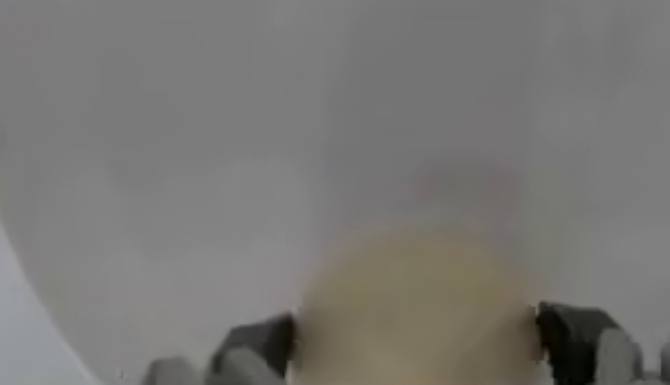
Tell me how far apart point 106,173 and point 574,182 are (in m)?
0.153

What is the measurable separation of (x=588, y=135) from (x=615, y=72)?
2.3cm

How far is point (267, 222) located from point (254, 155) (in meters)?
0.022

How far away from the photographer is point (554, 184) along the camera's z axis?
0.793ft

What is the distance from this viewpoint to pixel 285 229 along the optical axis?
24.4 cm

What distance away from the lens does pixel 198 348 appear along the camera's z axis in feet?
0.802

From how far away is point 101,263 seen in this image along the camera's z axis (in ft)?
0.801

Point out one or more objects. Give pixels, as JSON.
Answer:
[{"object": "baozi", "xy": [408, 294]}]

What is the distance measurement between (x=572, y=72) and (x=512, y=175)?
0.130 ft

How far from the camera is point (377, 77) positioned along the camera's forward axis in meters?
0.241

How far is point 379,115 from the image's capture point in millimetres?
241

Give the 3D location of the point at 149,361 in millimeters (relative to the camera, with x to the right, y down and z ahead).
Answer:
(-59, 54, 244)

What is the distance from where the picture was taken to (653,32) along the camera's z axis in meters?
0.238

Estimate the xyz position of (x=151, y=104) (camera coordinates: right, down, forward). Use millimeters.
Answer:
(-59, -29, 240)

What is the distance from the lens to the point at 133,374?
244mm
